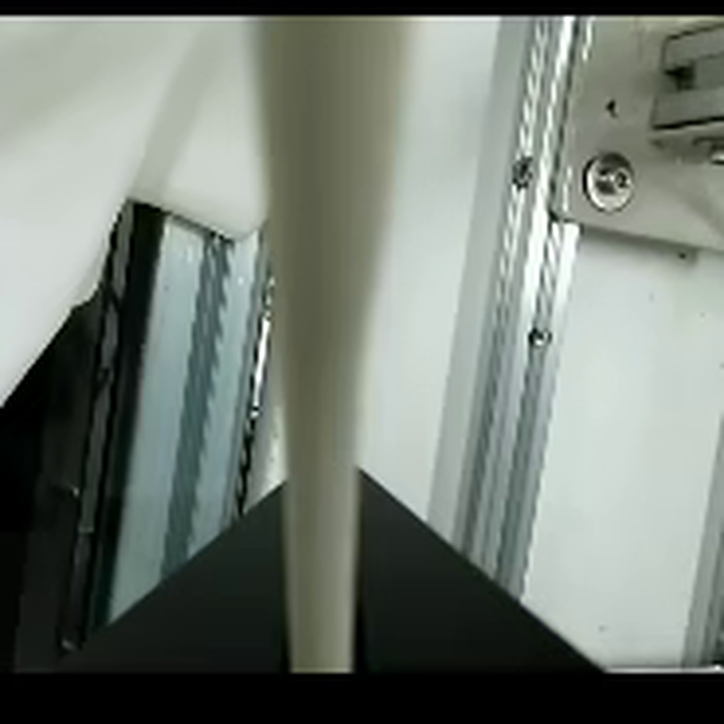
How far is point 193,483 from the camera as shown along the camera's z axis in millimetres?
296

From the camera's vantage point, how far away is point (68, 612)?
28.4 centimetres

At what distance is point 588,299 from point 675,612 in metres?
0.14

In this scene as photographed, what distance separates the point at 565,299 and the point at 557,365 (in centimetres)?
2.4

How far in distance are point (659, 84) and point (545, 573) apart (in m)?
0.18

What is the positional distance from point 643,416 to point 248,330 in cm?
16.7

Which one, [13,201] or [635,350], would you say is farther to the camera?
[635,350]

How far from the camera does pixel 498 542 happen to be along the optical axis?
342 mm

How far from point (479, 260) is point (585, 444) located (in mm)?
86

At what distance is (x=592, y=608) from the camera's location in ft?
1.23

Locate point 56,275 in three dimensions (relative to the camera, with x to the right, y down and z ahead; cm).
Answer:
(-8.2, -2.3, 24.9)

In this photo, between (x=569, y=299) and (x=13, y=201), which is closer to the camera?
(x=13, y=201)

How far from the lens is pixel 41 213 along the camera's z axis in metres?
0.25

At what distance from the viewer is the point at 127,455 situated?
287mm

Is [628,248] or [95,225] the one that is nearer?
[95,225]

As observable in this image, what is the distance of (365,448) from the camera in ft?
1.04

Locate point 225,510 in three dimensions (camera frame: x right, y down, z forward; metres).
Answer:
(-0.044, 0.048, 0.302)

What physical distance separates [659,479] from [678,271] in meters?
0.08

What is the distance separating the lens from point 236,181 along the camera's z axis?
280 millimetres

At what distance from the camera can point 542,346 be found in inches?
13.20

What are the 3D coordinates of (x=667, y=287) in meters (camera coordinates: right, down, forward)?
(0.117, -0.029, 0.370)
